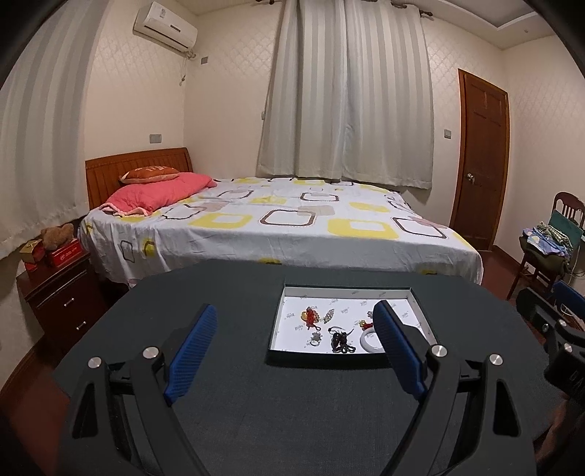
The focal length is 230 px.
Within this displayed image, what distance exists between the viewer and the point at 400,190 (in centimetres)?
192.2

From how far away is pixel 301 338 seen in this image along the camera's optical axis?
41.4 cm

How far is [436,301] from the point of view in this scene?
1.702 ft

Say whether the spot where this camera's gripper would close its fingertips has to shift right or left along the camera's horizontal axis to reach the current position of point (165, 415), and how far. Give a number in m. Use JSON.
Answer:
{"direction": "left", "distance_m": 0.038}

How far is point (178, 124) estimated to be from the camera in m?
1.854

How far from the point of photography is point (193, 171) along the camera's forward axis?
2.135 meters

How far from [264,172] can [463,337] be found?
1.994 meters

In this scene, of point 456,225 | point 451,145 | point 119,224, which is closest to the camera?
point 119,224

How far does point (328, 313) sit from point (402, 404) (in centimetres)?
25.4

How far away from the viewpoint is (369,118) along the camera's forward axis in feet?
5.469

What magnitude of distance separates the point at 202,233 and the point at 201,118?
5.903ft

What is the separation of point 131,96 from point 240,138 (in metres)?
1.160

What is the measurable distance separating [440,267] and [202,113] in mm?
2399

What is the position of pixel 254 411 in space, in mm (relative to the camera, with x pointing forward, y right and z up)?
(266, -61, -248)

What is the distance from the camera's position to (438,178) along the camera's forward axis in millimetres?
1818

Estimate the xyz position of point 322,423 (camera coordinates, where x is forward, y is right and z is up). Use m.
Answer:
(0.249, 0.040, -0.257)

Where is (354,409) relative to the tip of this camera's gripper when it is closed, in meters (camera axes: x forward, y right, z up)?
(0.138, 0.091, -0.215)

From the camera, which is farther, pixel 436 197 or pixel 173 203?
pixel 436 197

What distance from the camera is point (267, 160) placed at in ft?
6.453

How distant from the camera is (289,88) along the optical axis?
166.2 cm

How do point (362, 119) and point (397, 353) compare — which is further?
point (362, 119)

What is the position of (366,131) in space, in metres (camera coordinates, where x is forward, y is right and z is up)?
(1.718, 0.630, 1.007)

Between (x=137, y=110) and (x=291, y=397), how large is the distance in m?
2.126

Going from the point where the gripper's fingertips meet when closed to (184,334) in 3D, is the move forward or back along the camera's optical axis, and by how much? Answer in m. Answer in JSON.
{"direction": "back", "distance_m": 0.047}

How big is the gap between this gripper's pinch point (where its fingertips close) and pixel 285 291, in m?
0.412

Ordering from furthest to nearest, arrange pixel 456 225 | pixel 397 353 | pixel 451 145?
pixel 456 225, pixel 451 145, pixel 397 353

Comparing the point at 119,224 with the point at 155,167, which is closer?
the point at 119,224
